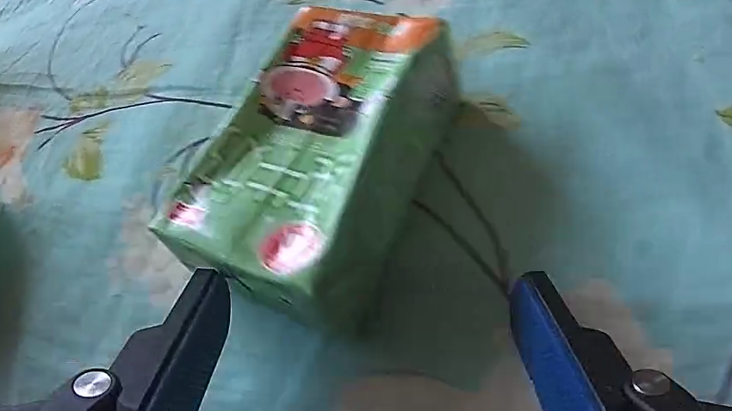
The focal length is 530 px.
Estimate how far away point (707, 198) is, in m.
0.12
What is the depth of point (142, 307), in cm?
14.3
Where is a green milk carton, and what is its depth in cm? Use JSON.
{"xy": [295, 201], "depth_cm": 11.6}
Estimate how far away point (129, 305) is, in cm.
14.4
